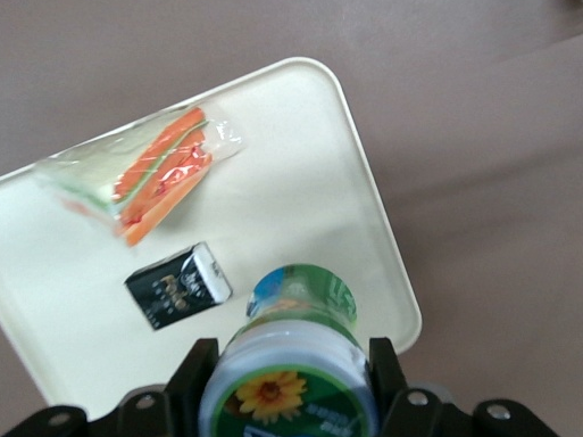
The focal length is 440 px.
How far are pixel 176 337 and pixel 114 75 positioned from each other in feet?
0.79

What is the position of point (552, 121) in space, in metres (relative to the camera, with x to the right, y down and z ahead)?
(0.203, -0.076, 0.322)

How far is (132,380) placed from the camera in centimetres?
44.9

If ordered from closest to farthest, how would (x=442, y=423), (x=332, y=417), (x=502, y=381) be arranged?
(x=442, y=423) < (x=332, y=417) < (x=502, y=381)

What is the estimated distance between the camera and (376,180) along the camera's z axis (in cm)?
35.8

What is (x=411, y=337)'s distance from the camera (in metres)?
0.39

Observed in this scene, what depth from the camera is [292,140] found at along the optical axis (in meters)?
0.36

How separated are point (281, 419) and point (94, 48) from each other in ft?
1.13

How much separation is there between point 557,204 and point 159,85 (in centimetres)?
34.0

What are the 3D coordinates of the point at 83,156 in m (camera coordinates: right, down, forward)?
(-0.156, -0.047, 0.339)

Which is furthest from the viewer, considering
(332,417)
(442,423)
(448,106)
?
(448,106)

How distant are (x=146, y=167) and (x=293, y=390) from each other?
0.779ft

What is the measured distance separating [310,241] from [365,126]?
108mm

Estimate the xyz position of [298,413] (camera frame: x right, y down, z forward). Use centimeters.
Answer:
(0.2, 5.5, 12.6)

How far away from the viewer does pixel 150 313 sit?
1.293 ft

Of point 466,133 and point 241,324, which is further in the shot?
point 241,324

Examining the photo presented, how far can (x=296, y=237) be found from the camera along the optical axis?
0.38m

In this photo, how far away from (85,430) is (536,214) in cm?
34.9

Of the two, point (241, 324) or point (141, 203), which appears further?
point (241, 324)

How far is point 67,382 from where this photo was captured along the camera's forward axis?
45.9 centimetres

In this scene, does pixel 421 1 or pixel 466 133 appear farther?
pixel 466 133

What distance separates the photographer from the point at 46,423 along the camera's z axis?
10.3cm

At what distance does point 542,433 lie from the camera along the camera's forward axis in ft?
0.30
